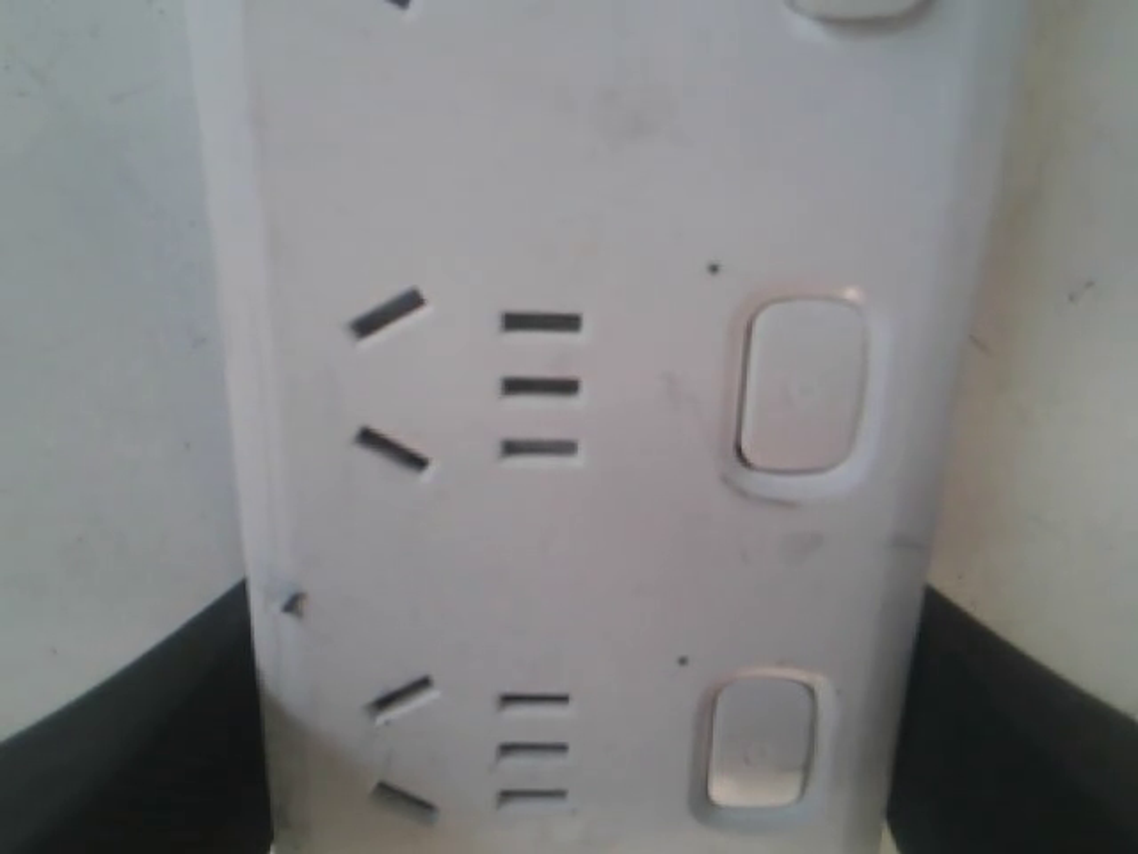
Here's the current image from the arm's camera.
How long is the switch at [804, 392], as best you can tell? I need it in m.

Approximately 0.016 meters.

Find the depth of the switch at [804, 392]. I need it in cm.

7.7 centimeters from the camera.

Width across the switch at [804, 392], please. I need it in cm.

Somewhere near 1.0 centimeters.

